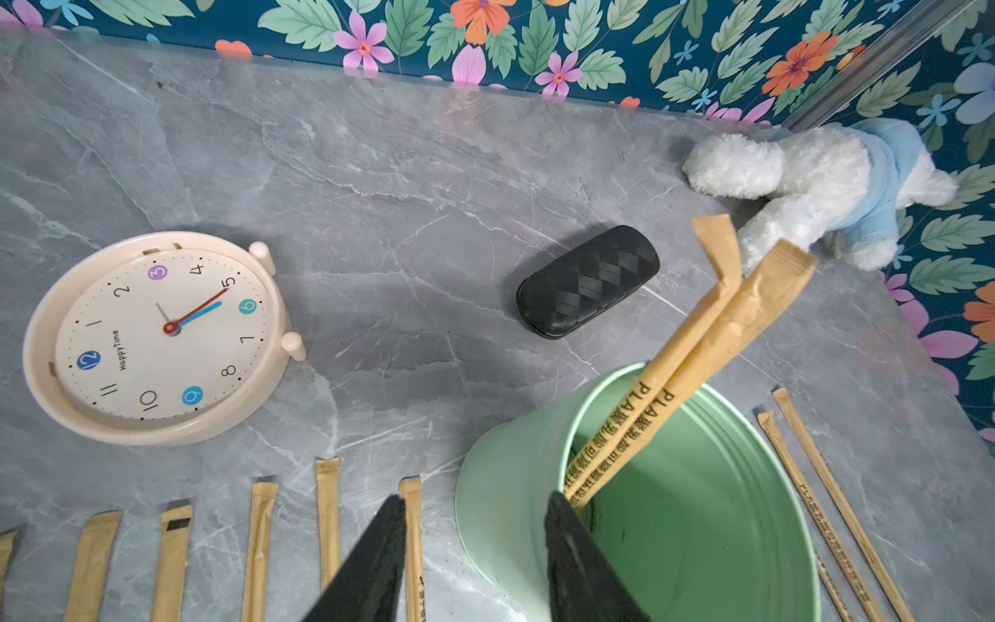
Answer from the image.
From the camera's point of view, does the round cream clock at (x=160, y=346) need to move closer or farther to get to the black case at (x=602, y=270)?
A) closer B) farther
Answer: B) farther
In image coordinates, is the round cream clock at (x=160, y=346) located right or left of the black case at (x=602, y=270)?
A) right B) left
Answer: B) left
